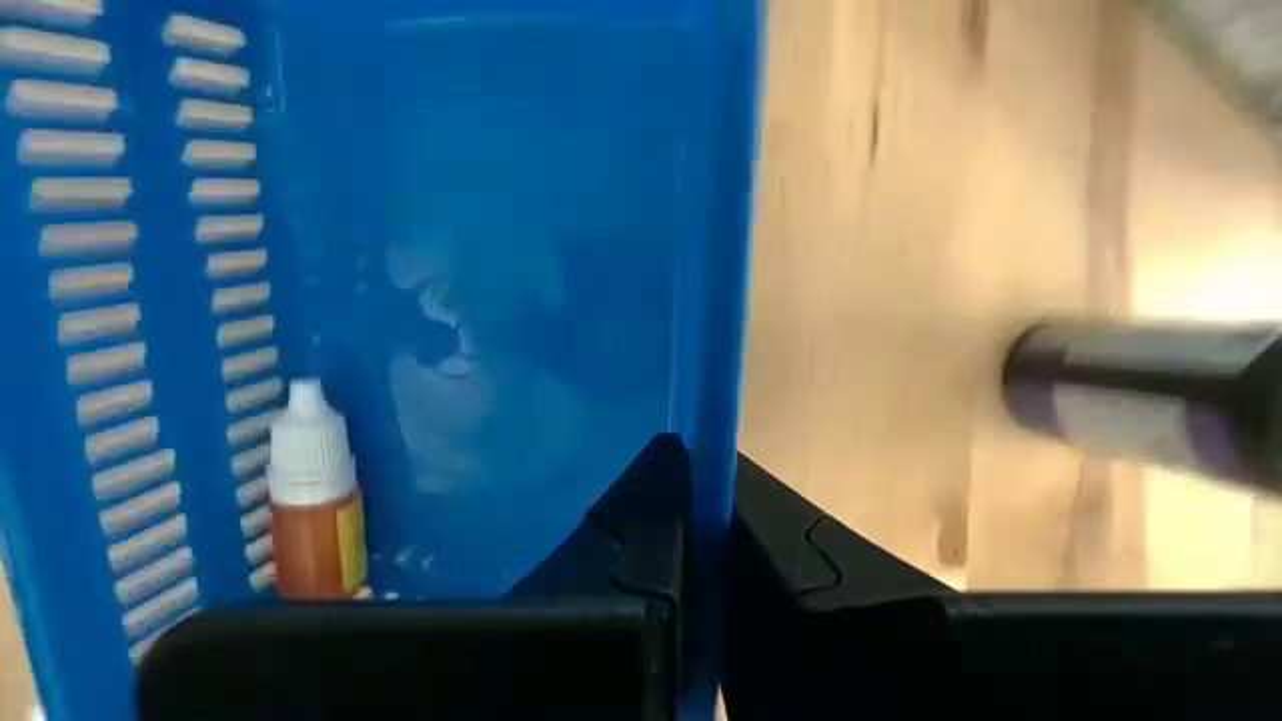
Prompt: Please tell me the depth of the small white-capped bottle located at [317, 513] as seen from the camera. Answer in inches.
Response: 6.3 in.

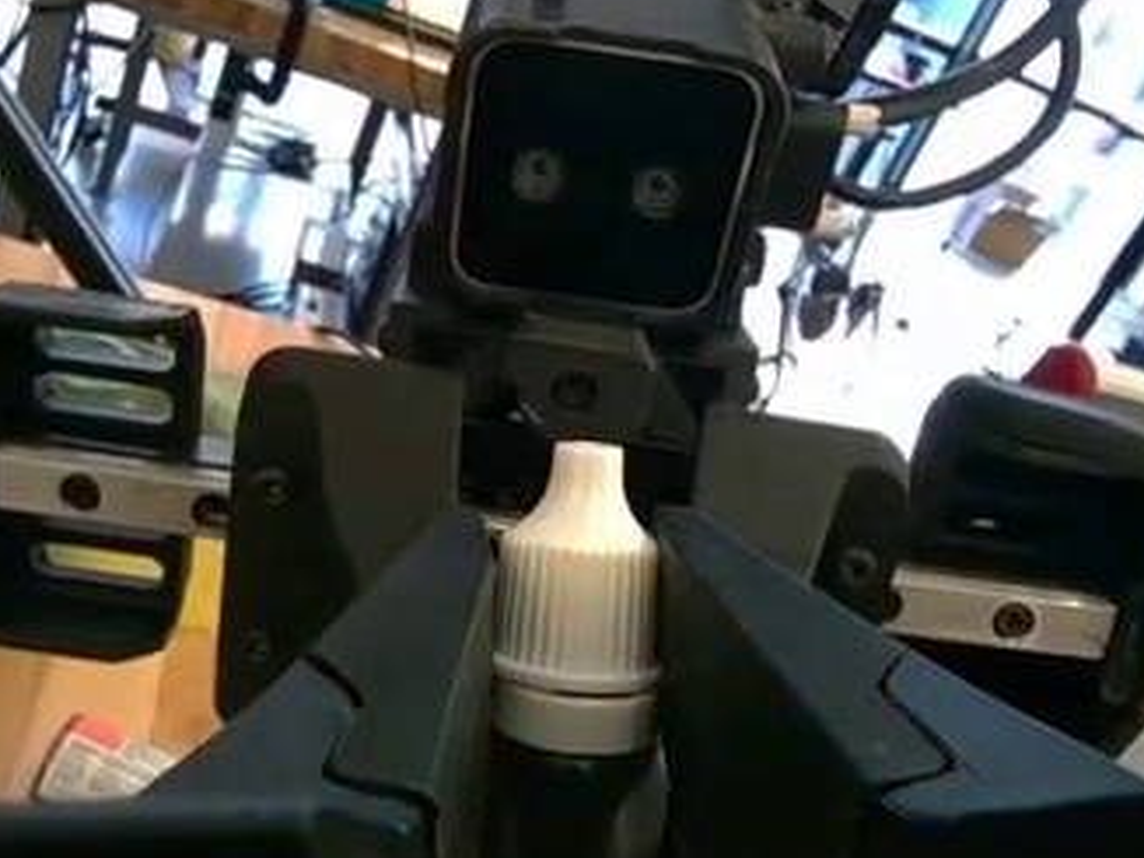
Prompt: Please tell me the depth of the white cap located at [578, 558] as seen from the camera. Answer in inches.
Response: 3.7 in.

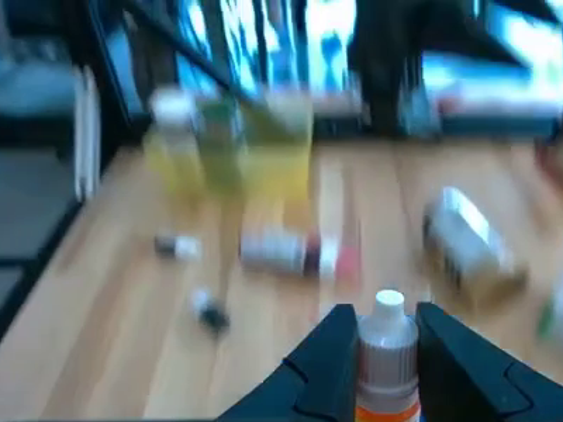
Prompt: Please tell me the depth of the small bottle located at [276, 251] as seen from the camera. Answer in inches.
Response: 17.2 in.

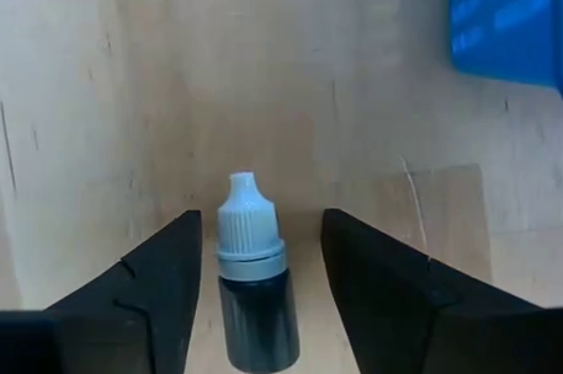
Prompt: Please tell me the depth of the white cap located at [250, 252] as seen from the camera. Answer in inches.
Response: 3.7 in.

